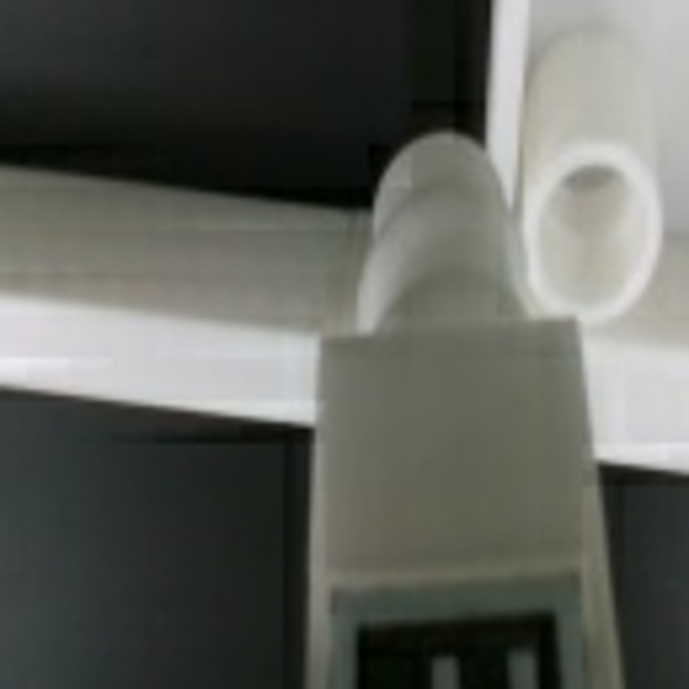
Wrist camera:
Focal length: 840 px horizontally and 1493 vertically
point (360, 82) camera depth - 227 millimeters
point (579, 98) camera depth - 196 millimeters
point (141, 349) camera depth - 238 millimeters
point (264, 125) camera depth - 238 millimeters
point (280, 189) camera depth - 247 millimeters
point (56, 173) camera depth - 257 millimeters
